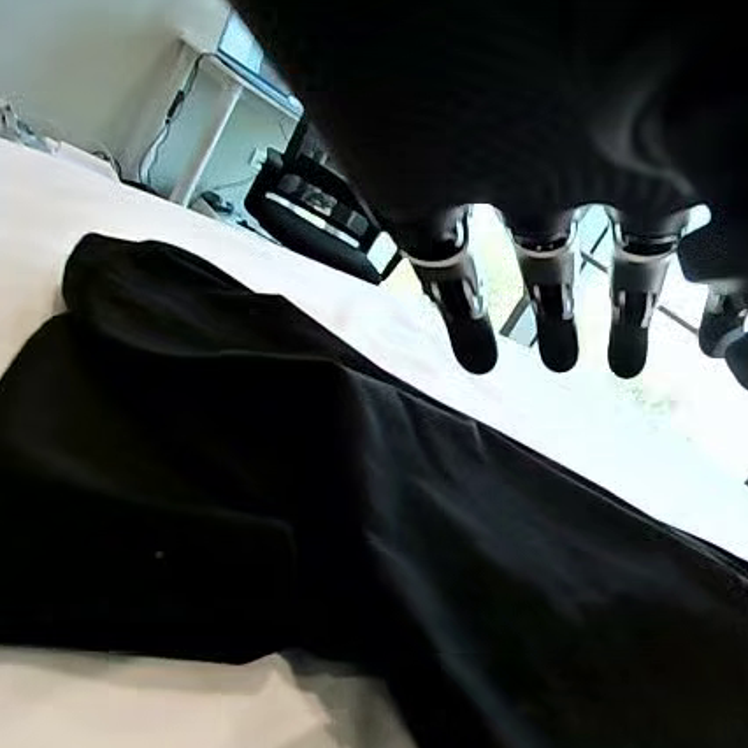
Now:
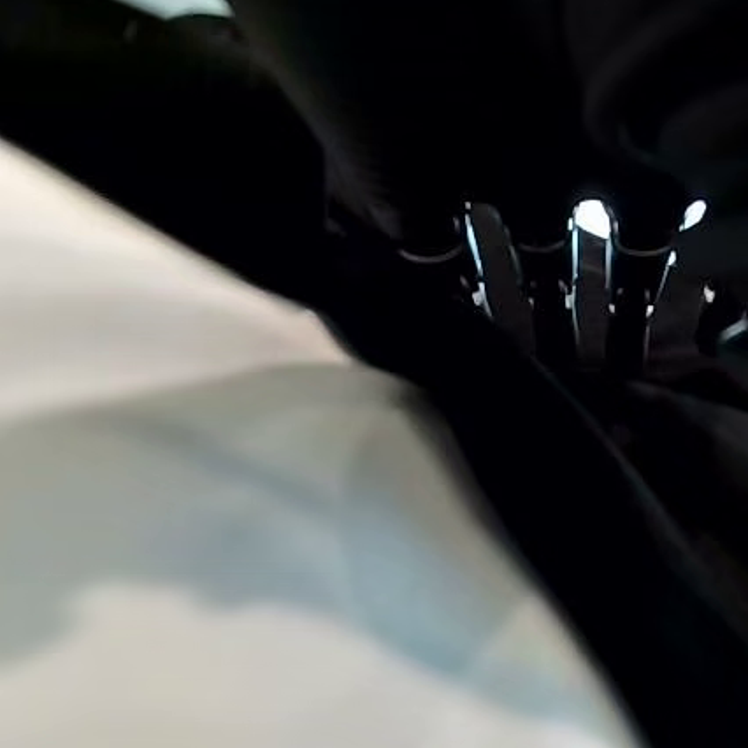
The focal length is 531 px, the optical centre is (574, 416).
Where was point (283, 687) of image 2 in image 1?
out of view
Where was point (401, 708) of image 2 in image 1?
out of view
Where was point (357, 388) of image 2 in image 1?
[280, 680]
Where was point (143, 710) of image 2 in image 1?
out of view
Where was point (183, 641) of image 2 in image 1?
out of view
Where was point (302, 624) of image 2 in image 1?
out of view
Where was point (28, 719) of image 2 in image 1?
out of view
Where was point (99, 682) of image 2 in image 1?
out of view
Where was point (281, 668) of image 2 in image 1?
out of view
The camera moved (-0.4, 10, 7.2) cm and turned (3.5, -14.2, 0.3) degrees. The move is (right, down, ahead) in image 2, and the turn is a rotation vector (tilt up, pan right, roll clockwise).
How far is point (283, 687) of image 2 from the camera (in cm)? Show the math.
Same point in image 1: out of view, so can't triangulate
Depth ≈ 7.6 cm
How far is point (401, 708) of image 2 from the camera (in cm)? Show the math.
Same point in image 1: out of view, so can't triangulate
Depth ≈ 8.0 cm
